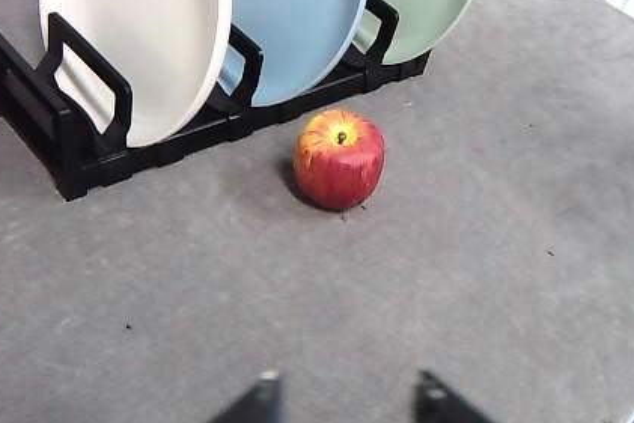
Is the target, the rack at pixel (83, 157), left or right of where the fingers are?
The rack at pixel (83, 157) is positioned to the gripper's left.

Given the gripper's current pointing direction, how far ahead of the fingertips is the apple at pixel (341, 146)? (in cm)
In the gripper's forward direction, the gap from the tips to the apple at pixel (341, 146) measures 39.4 cm.

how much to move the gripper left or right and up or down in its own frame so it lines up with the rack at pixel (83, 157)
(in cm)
The in-plane displacement from the gripper axis to the rack at pixel (83, 157) amounts to 18.9 cm to the left and 3.2 cm down.

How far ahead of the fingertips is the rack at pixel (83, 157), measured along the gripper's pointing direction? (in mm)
Along the gripper's pointing direction, the rack at pixel (83, 157) lies ahead of the fingertips by 367 mm.

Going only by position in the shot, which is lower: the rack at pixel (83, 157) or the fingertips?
The fingertips are lower in the shot.

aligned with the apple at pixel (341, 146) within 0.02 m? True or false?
false

